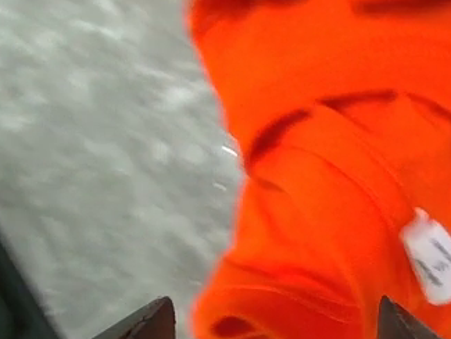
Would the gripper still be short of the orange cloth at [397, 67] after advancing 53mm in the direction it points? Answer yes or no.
yes
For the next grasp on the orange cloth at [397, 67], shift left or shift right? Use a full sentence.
The side of the gripper that the orange cloth at [397, 67] is on is the right.
